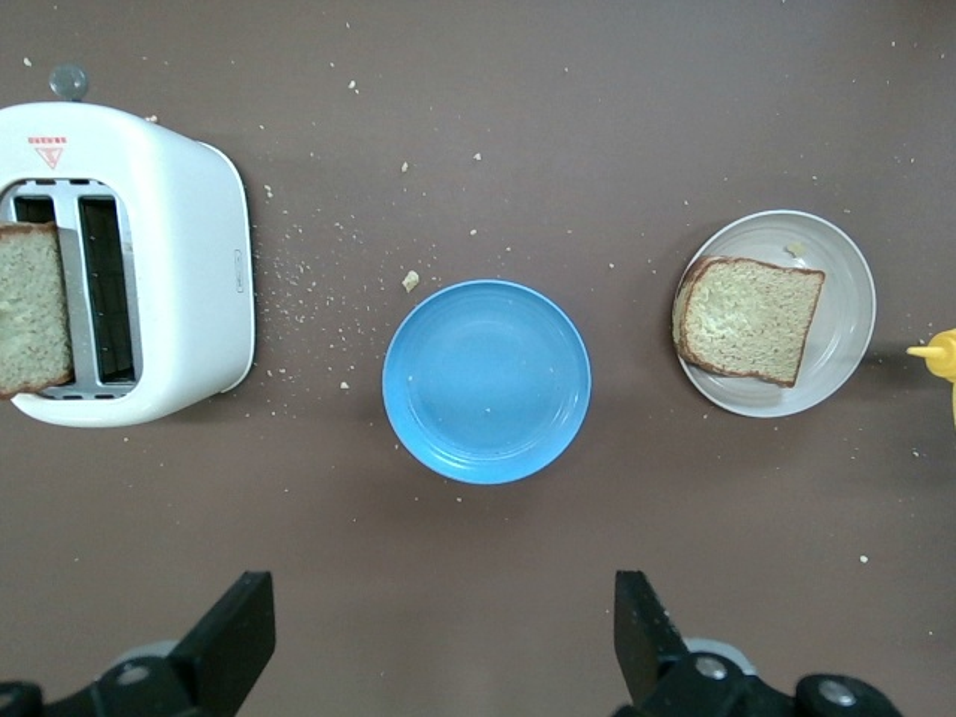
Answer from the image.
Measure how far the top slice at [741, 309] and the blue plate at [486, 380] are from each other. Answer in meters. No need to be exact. 0.25 m
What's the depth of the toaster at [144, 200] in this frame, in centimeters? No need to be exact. 38 cm
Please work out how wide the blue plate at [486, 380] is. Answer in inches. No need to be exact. 8 in
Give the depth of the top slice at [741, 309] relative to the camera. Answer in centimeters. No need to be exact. 53 cm
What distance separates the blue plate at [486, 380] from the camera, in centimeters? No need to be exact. 57 cm
